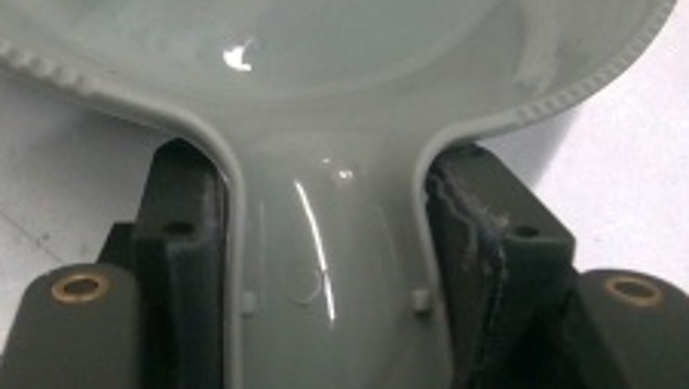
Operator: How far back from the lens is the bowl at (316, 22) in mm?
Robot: 128 mm
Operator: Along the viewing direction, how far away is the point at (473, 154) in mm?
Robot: 104 mm
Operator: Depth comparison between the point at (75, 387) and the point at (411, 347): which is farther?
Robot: the point at (411, 347)
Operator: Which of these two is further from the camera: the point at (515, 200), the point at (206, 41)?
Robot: the point at (206, 41)
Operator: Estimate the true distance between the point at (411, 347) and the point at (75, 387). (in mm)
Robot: 44 mm
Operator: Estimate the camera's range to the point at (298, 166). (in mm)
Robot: 97 mm
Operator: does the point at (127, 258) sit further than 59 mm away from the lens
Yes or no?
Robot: yes
